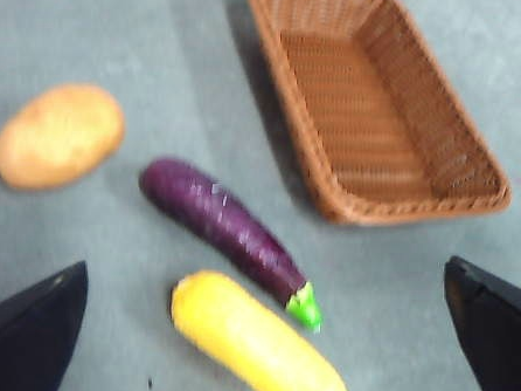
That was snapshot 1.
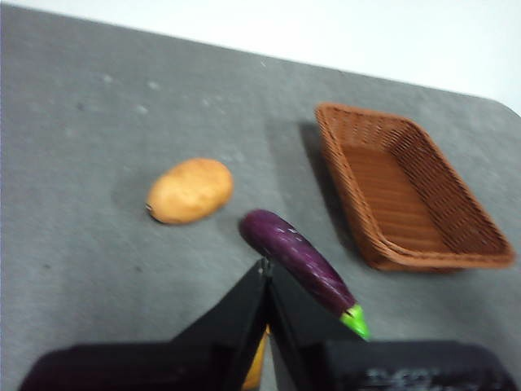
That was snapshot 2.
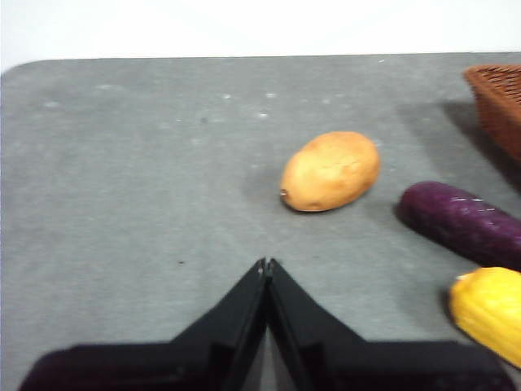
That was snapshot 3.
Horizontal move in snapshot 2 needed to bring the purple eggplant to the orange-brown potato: left.
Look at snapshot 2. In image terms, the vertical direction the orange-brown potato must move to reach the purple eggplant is down.
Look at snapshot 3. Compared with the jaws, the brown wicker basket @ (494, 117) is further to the right in the image.
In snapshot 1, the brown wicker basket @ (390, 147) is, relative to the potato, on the right.
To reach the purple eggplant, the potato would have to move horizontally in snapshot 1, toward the right.
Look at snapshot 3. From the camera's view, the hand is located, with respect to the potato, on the left.
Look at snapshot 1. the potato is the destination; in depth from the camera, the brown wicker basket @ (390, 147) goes closer
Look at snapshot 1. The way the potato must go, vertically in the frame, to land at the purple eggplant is down.
